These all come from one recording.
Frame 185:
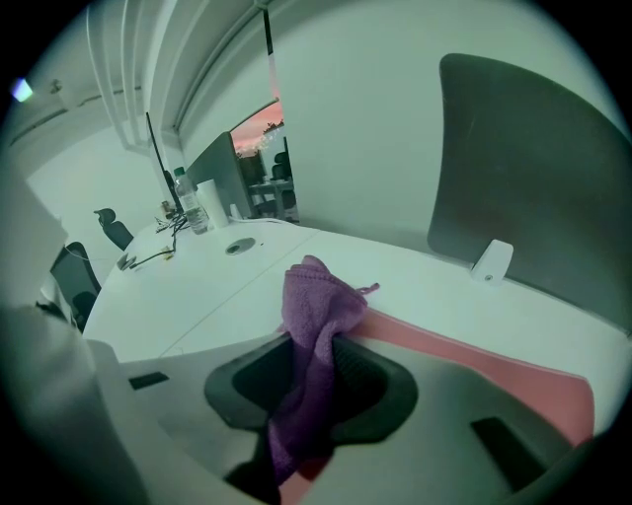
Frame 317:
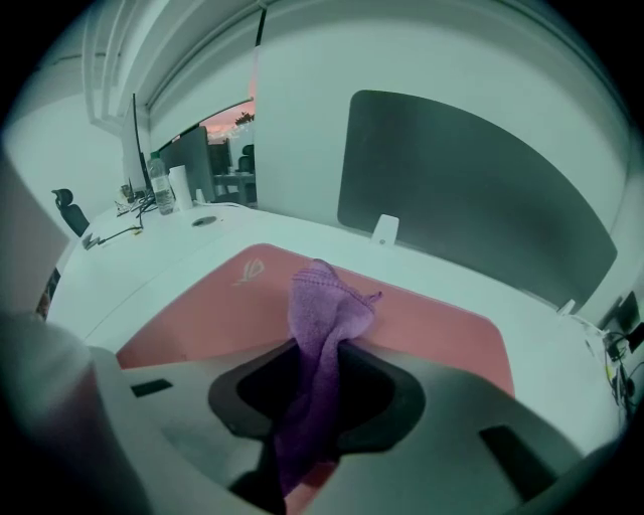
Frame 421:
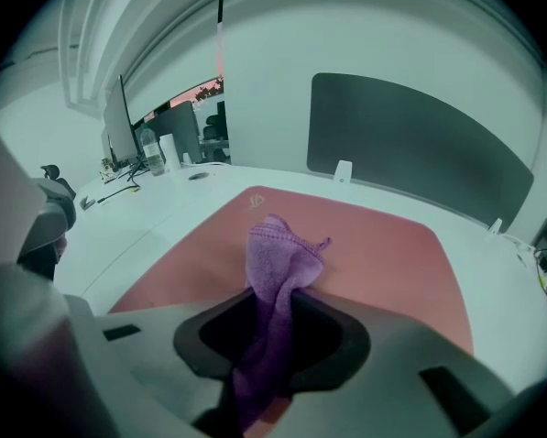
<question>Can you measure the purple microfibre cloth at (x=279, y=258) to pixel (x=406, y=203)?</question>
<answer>0.348 m</answer>
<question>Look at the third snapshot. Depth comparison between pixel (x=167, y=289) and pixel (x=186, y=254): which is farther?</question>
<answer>pixel (x=186, y=254)</answer>
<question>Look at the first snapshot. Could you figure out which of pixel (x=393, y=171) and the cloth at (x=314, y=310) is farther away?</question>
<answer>pixel (x=393, y=171)</answer>
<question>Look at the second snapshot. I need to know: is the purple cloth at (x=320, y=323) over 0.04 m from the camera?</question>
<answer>yes</answer>
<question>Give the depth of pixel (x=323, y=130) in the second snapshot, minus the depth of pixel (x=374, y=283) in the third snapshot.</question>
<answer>0.291 m</answer>
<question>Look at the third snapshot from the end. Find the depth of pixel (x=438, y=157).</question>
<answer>0.264 m</answer>
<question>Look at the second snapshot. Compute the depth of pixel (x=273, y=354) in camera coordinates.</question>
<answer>0.076 m</answer>
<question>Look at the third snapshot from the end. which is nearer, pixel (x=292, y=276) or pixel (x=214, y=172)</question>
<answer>pixel (x=292, y=276)</answer>
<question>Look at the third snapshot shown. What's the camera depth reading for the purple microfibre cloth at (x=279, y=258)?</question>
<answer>0.100 m</answer>
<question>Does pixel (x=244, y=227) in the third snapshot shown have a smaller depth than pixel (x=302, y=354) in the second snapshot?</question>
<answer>no</answer>
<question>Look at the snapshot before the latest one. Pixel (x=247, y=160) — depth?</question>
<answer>1.467 m</answer>
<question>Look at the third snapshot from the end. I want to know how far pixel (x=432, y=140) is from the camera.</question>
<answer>0.253 m</answer>
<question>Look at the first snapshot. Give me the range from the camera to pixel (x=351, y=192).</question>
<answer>0.463 m</answer>
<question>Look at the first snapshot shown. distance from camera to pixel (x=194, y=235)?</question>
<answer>0.419 m</answer>
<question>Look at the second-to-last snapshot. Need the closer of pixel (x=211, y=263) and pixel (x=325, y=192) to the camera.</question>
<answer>pixel (x=211, y=263)</answer>
